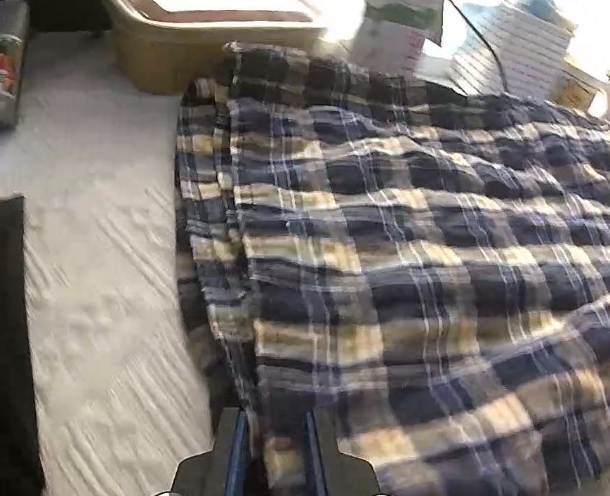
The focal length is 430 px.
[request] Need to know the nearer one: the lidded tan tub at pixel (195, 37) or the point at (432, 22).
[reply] the lidded tan tub at pixel (195, 37)
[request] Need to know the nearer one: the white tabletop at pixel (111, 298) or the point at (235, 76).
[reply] the white tabletop at pixel (111, 298)
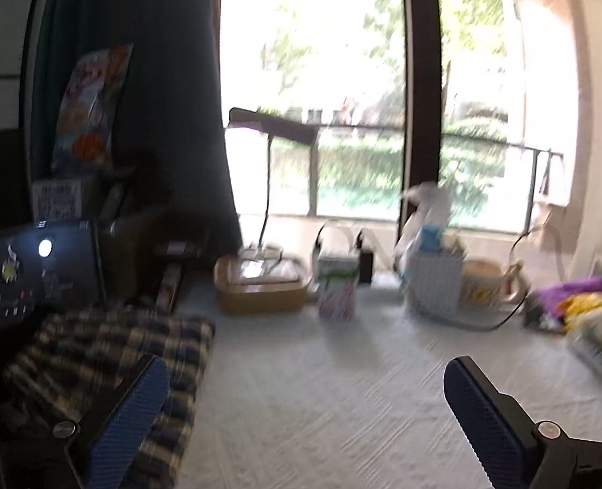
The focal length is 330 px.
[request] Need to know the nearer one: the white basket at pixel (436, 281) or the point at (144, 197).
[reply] the white basket at pixel (436, 281)
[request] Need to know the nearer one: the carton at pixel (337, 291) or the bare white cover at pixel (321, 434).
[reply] the bare white cover
